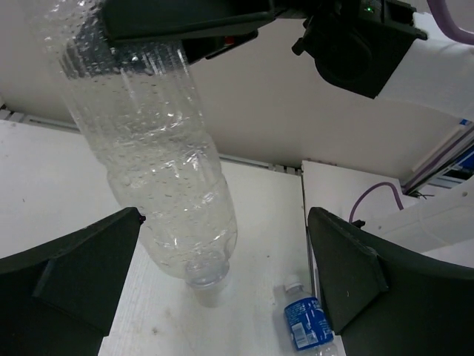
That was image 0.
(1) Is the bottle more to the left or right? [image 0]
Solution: Right
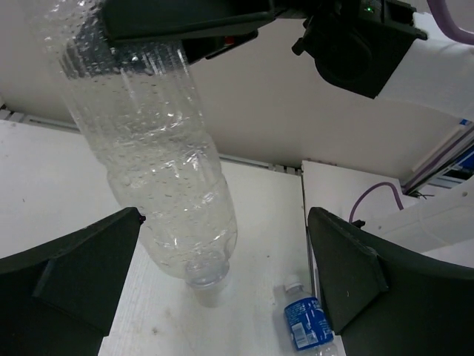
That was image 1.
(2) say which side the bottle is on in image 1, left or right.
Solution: Right
